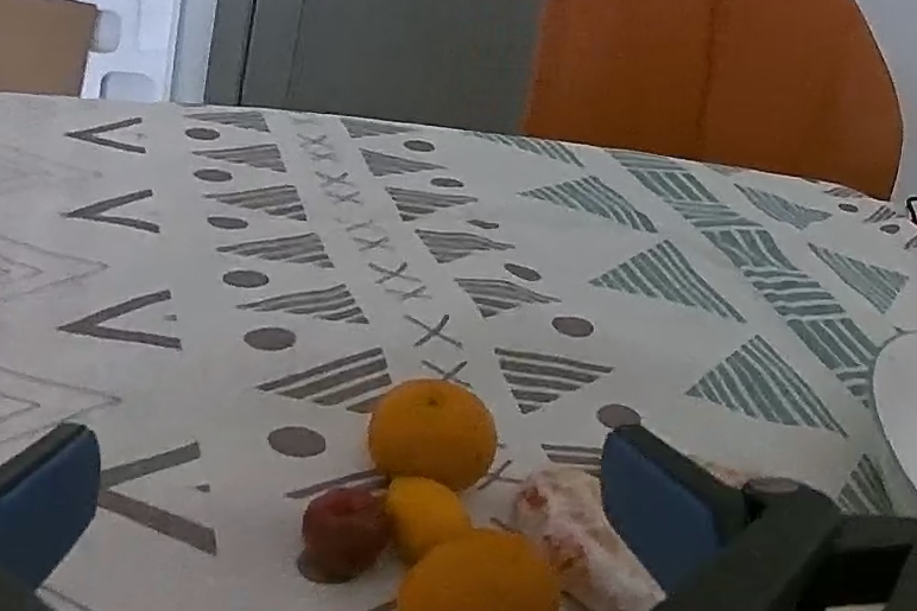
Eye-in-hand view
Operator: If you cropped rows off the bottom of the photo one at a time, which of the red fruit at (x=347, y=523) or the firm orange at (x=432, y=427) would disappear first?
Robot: The red fruit
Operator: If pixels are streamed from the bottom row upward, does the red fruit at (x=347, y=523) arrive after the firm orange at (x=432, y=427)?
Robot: No
